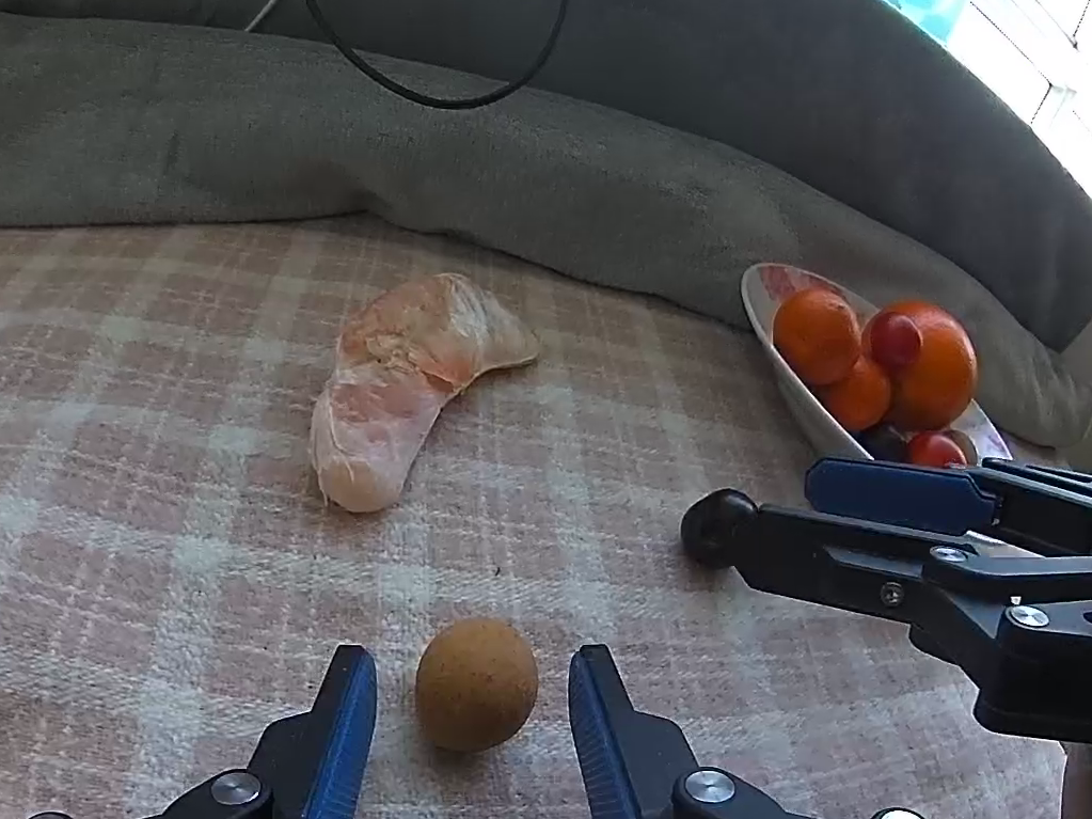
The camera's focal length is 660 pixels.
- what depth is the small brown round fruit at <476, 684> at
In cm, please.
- 12.2cm
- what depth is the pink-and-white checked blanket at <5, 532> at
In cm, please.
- 12.6cm
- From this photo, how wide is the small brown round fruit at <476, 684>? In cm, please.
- 2.5cm
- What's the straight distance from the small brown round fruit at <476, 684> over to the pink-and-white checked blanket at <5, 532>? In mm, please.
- 114mm
